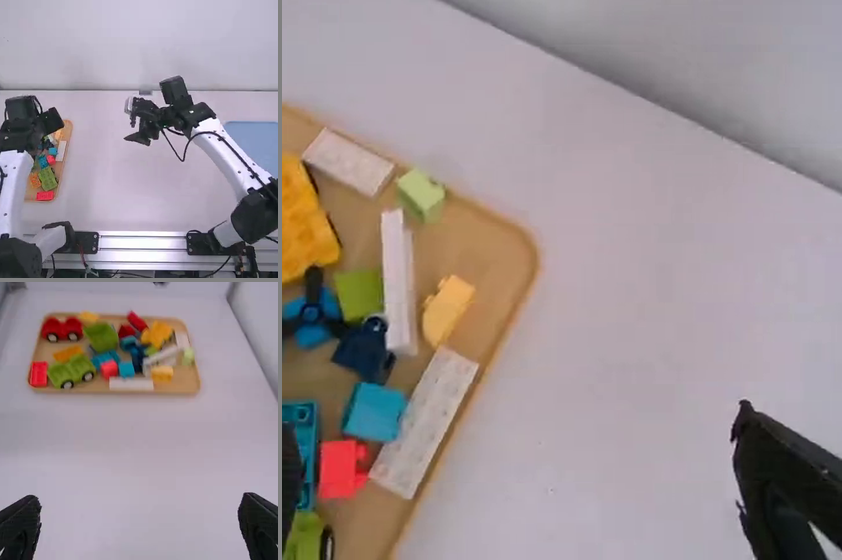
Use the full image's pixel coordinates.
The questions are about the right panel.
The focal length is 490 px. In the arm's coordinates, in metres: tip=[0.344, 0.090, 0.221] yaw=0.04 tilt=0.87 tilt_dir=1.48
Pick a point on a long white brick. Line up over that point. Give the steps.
Long white brick: at (427, 423)
Where the gripper would land: (462, 464)
Gap right in the image ≈ -0.025 m
Gap up in the image ≈ 0.025 m
Image right, in the arm's axes = (cos(yaw), sin(yaw)) = (cos(0.04), sin(0.04)) = (0.999, 0.040)
Image up, in the arm's axes = (-sin(yaw), cos(yaw)) = (-0.040, 0.999)
Move = gap right · image right + gap up · image up = -0.025 · (0.999, 0.040) + 0.025 · (-0.040, 0.999) = (-0.026, 0.024) m
Target = tip + move = (0.344, 0.090) + (-0.026, 0.024) = (0.318, 0.114) m
Length of the move = √((-0.026)² + 0.024²) = 0.035 m
Lined up to begin with (within 0.02 m)? 0.035 ≥ 0.02, so no
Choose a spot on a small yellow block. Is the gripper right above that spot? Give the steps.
Small yellow block: at (446, 309)
Where the gripper would land: (462, 464)
Gap right in the image ≈ -0.016 m
Gap up in the image ≈ 0.098 m
Image right, in the arm's axes = (cos(yaw), sin(yaw)) = (cos(0.04), sin(0.04)) = (0.999, 0.040)
Image up, in the arm's axes = (-sin(yaw), cos(yaw)) = (-0.040, 0.999)
Move = gap right · image right + gap up · image up = -0.016 · (0.999, 0.040) + 0.098 · (-0.040, 0.999) = (-0.020, 0.097) m
Target = tip + move = (0.344, 0.090) + (-0.020, 0.097) = (0.324, 0.187) m
Length of the move = √((-0.020)² + 0.097²) = 0.099 m
Lined up (within 0.02 m)? 0.099 ≥ 0.02, so no
